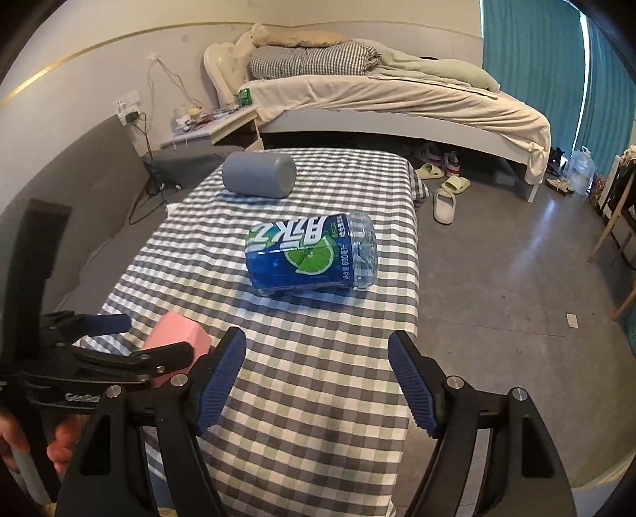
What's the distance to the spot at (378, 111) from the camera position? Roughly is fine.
Its depth is about 44 inches.
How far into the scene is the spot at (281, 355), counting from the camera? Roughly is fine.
About 8 inches from the camera.
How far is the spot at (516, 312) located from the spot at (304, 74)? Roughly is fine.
67 inches
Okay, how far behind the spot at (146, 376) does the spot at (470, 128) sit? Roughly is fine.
Approximately 35 inches.
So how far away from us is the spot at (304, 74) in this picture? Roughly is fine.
47 inches or so.
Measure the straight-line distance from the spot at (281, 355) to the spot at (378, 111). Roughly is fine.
Around 54 inches.
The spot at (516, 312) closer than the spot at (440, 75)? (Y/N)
Y
